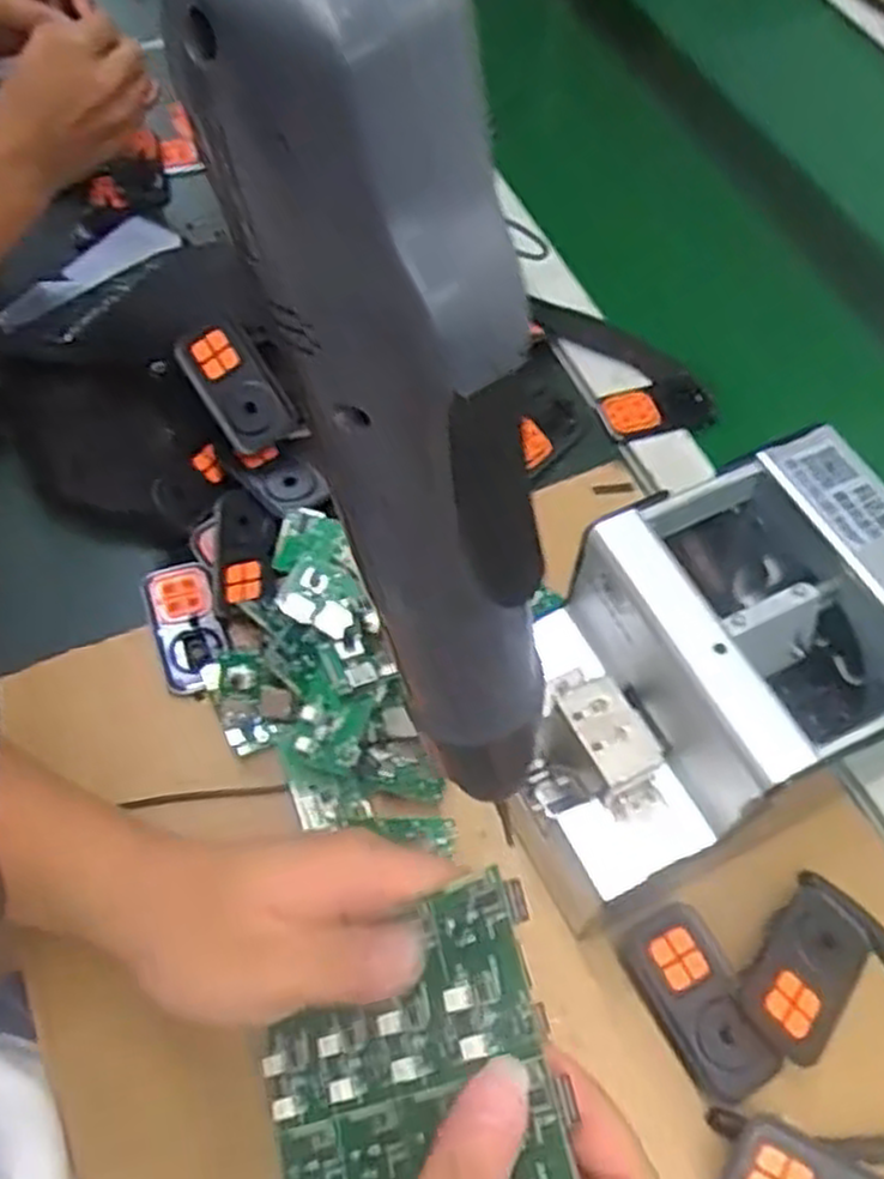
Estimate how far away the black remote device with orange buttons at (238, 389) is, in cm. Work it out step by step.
Endpoints: (200, 331), (276, 445)
True size ≈ 7.5 cm
Size in the image = √((276 − 200)² + (445 − 331)²) = 137 px
Focal length ≈ 940 px
Distance from the camera = focal length × true size ÷ size in the image = 940 × 7.5 ÷ 137 = 51.5 cm
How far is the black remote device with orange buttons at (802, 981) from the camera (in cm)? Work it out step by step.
Endpoints: (854, 902), (763, 1036)
True size ≈ 7.1 cm
Size in the image = √((854 − 763)² + (1036 − 902)²) = 162 px
Distance from the camera = focal length × true size ÷ size in the image = 940 × 7.1 ÷ 162 = 41.2 cm
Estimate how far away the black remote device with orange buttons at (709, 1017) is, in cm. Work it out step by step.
Endpoints: (647, 920), (754, 1093)
True size ≈ 8.8 cm
Size in the image = √((754 − 647)² + (1093 − 920)²) = 203 px
Distance from the camera = focal length × true size ÷ size in the image = 940 × 8.8 ÷ 203 = 40.7 cm
